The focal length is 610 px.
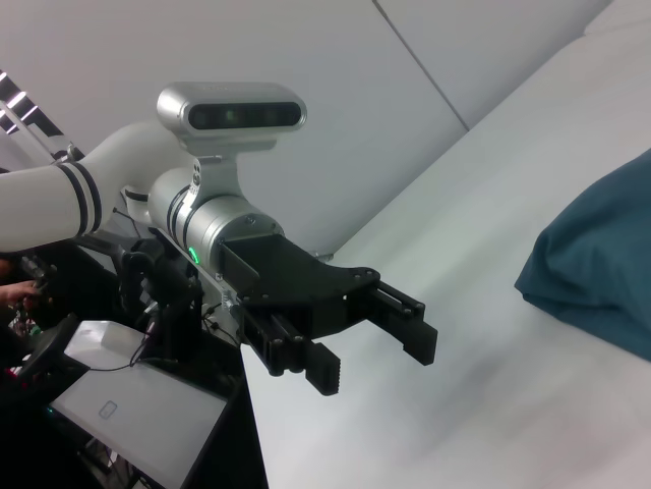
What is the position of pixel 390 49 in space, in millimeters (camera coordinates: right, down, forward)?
(77, -257, 807)

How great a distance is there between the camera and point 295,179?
0.824 meters

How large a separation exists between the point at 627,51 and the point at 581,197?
29.9 cm

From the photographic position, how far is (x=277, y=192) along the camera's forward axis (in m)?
0.823

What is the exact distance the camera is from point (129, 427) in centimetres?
164.2

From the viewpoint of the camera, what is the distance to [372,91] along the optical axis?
81.6 centimetres

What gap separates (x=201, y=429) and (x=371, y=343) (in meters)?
1.266

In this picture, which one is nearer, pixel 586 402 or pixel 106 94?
pixel 586 402

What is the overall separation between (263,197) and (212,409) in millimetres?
1057

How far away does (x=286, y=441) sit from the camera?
0.516 m

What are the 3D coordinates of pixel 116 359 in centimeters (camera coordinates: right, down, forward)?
(-58.7, 30.7, 169.6)

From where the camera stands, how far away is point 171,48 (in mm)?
748

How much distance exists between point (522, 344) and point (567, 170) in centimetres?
20.9

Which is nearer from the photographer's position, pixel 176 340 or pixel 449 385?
pixel 449 385

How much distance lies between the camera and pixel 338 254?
2.710ft

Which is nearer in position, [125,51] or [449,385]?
[449,385]

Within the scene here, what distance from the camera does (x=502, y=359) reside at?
0.402 metres
